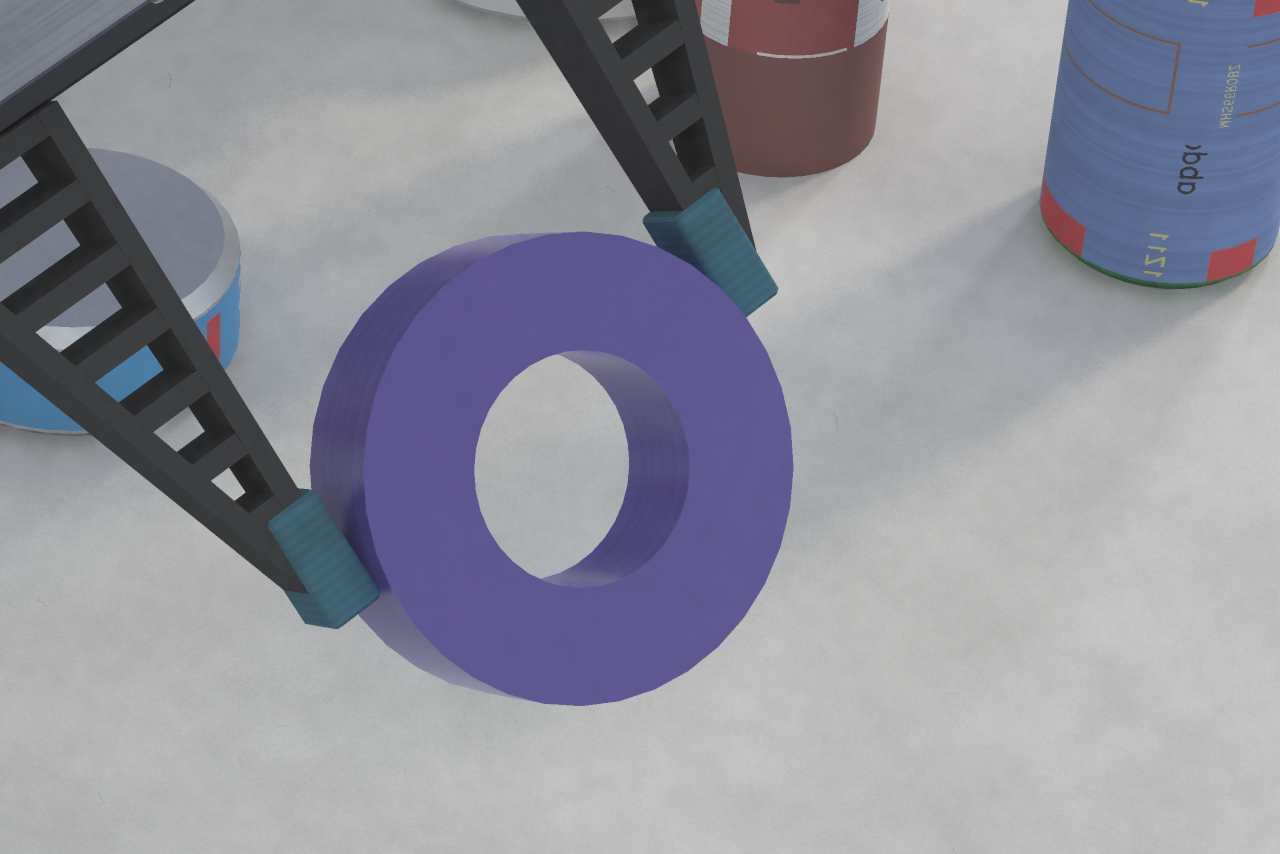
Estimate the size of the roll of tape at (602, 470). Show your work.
Physical span ≈ 6.7 cm
Opposite edges: (311, 445), (791, 487)
Apparent span = √((791 − 311)² + (487 − 445)²) = 482 px
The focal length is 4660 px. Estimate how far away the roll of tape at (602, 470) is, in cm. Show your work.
Depth = focal length × physical span / apparent span = 4660 × 6.7 / 482 = 64.8 cm
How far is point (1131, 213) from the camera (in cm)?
124.7
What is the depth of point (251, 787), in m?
1.090
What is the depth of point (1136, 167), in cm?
123.8
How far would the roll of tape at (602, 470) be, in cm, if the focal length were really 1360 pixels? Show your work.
Depth = focal length × physical span / apparent span = 1360 × 6.7 / 482 = 18.9 cm
